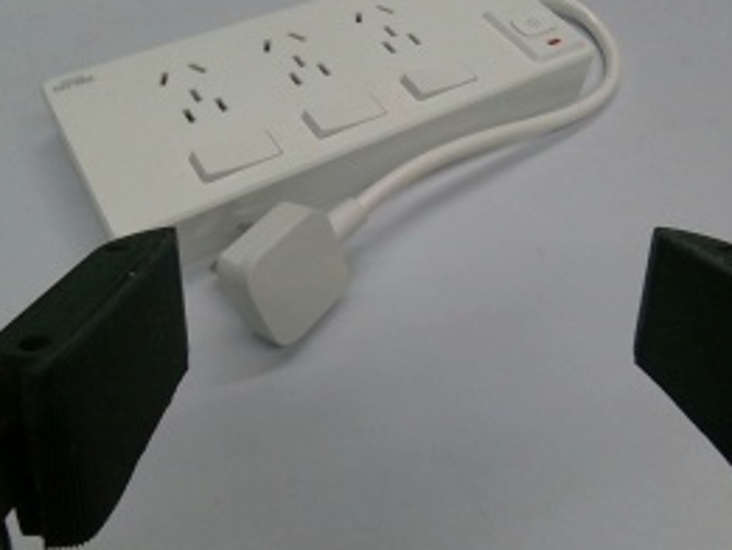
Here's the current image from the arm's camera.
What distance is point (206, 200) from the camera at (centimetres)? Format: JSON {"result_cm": 20.0}
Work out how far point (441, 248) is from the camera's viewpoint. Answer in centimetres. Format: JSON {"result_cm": 22.5}
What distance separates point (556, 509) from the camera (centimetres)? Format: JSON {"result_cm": 17.7}
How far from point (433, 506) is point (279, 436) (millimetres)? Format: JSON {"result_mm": 49}
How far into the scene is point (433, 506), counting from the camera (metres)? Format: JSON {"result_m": 0.175}
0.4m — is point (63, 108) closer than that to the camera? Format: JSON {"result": true}
